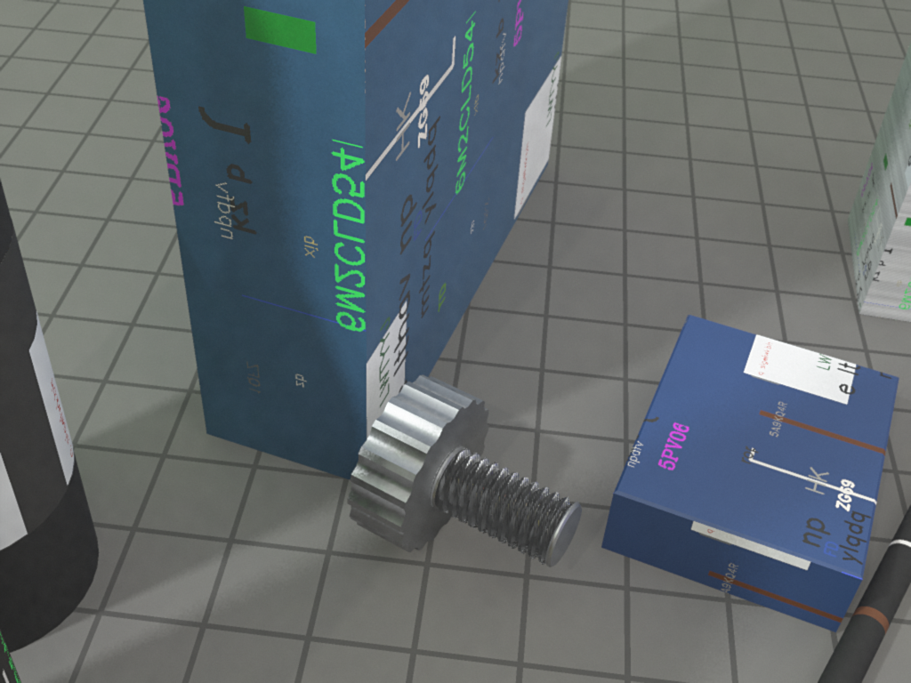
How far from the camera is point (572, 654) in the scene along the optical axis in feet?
1.002

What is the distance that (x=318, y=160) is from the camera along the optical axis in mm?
270

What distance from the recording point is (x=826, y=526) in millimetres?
309

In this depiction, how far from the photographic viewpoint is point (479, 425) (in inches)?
12.84

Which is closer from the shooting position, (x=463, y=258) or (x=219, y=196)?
(x=219, y=196)

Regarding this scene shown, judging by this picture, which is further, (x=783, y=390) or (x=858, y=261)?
(x=858, y=261)

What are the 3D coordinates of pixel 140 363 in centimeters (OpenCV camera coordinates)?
(-10.8, 0.7, 38.1)

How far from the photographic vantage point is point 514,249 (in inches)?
17.25

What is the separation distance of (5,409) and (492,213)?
0.203 m

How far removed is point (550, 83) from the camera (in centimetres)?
44.1

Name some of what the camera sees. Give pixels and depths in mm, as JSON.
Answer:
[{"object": "bolt", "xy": [444, 477], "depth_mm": 309}]

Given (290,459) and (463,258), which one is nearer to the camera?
(290,459)

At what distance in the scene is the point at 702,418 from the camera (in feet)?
1.106

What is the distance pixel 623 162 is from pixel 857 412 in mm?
184

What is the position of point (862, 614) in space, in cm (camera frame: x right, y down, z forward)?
(11.3, 7.6, 30.9)

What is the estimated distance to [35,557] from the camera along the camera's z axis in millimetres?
283

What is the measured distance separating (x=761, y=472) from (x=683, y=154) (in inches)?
8.35

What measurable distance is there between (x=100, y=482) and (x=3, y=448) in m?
0.087
